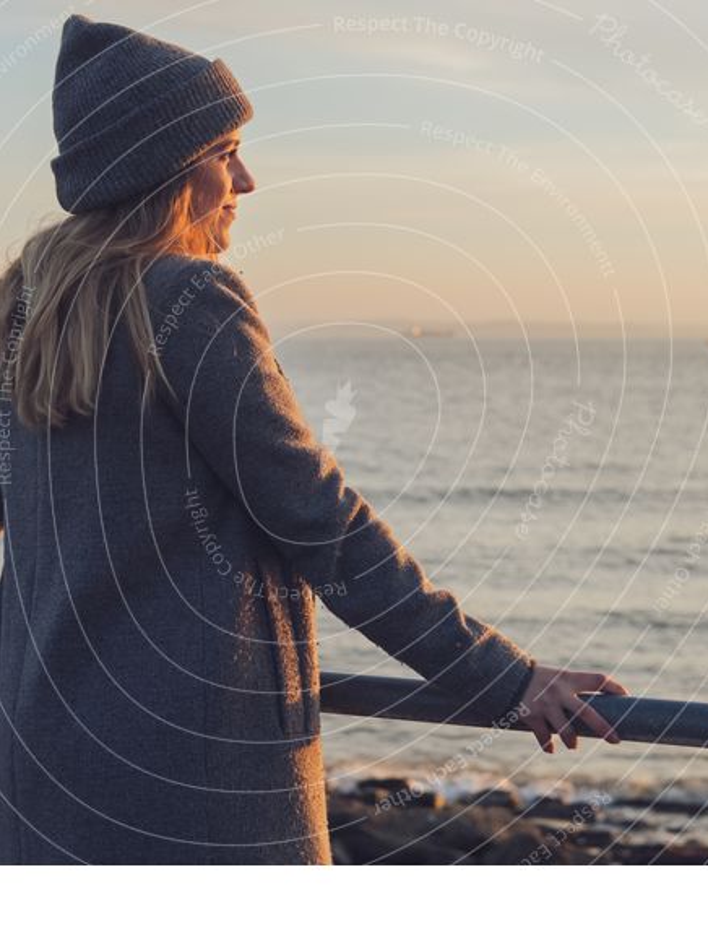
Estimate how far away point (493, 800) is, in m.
10.016
